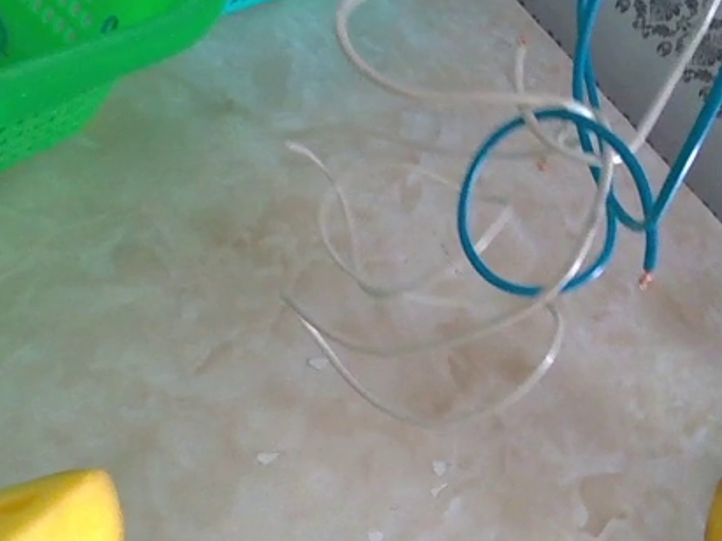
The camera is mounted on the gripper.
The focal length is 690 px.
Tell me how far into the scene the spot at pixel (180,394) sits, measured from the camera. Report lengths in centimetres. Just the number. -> 27.6
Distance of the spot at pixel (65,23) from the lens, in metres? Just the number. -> 0.320
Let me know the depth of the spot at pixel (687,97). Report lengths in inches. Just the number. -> 25.4
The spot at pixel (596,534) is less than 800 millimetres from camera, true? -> Yes.
